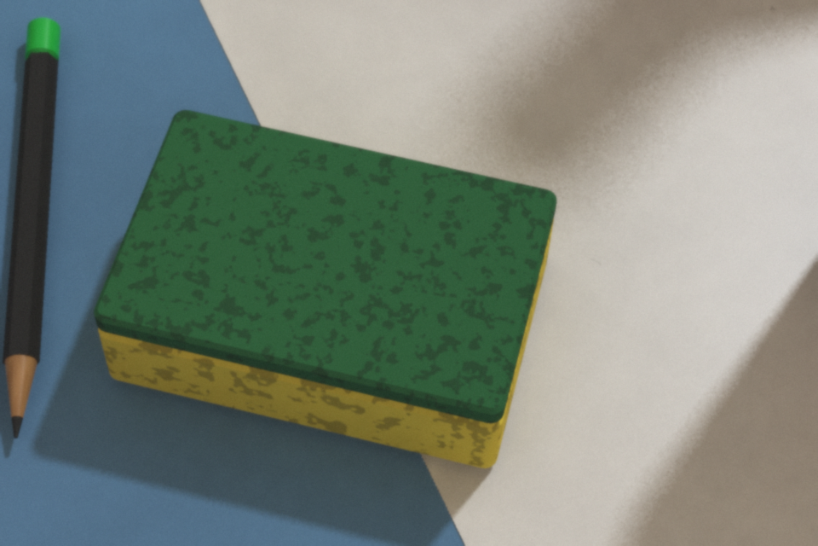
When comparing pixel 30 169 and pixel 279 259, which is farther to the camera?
pixel 30 169

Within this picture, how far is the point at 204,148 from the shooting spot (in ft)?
1.257

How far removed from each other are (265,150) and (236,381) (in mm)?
53

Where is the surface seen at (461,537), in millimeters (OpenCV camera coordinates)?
(11, 56, 366)

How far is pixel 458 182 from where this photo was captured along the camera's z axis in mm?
380

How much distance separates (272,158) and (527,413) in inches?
3.14

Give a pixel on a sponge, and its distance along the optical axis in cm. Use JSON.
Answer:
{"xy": [328, 287], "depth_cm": 36.5}

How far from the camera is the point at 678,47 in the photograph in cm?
43.8

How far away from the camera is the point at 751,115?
0.427 metres

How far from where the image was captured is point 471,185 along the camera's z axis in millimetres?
379

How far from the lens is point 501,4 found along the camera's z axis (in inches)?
17.47

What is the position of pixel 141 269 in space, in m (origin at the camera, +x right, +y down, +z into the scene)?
(-0.057, -0.001, 0.366)

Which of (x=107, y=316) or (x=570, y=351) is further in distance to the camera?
(x=570, y=351)

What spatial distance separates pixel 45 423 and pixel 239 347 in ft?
0.173

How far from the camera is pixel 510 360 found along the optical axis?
1.169 ft

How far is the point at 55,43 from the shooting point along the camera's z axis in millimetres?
427

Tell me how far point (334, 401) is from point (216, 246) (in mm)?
42

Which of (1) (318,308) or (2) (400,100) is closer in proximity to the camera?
(1) (318,308)
